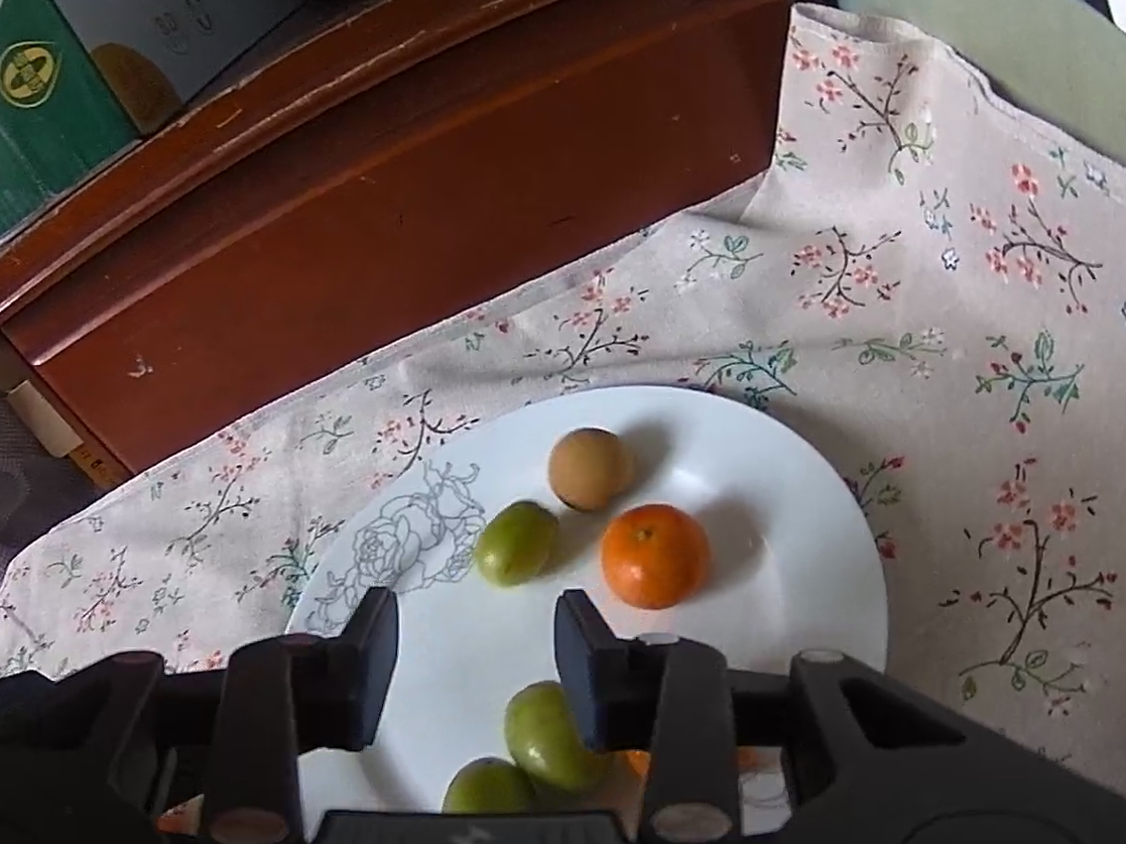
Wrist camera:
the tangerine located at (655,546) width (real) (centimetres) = 3.3
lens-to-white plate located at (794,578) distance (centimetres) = 20.4
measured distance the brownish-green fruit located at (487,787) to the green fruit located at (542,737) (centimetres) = 2.0
